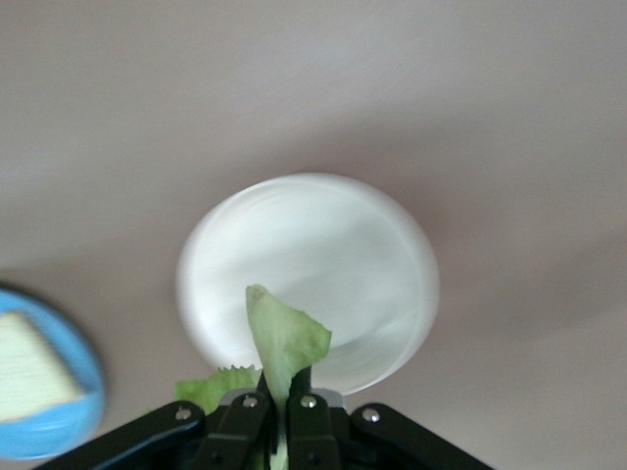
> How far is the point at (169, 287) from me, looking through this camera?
Roughly 0.342 m
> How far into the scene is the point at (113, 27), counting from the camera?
Roughly 0.275 m
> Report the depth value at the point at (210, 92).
Roughly 0.284 m
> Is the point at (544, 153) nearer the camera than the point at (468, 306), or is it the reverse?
The point at (544, 153)
